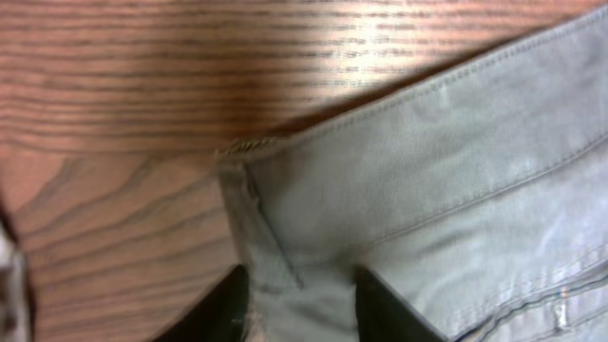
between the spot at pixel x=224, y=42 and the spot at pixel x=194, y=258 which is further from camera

the spot at pixel x=194, y=258

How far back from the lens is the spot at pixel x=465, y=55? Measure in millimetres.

114mm

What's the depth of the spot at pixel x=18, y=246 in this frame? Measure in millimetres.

128mm

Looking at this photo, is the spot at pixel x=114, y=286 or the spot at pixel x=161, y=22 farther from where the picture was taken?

the spot at pixel x=114, y=286

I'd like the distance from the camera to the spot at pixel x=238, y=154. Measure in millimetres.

117mm

